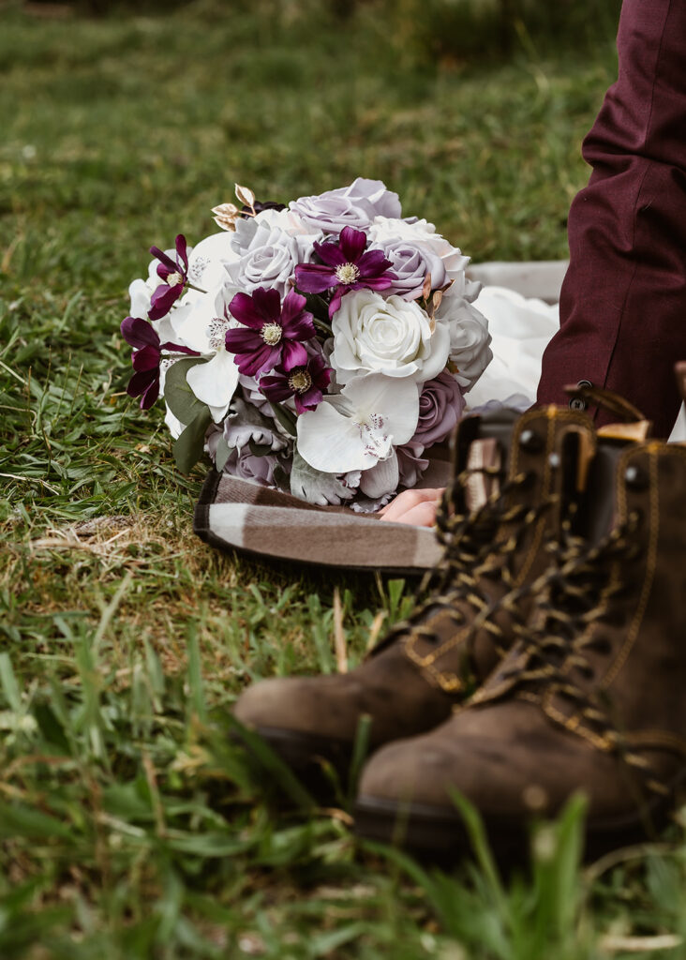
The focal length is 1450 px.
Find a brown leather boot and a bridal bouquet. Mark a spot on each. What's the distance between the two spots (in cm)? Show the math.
Brown leather boot: pixel (450, 603), depth: about 89.0 cm
Bridal bouquet: pixel (311, 343), depth: about 111.2 cm
Difference across the image: about 20.2 cm
Depth difference = 111.2 - 89.0 = 22.2 cm
Distance = sqrt(difference across the image^2 + depth difference^2) = sqrt(20.2^2 + 22.2^2) = 30.0 cm
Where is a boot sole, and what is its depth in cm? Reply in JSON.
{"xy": [499, 833], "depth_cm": 78.5}
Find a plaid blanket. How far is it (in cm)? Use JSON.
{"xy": [312, 527], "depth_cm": 105.3}
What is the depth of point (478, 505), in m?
0.909
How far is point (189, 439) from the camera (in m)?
1.152
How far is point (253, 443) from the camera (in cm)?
113.7
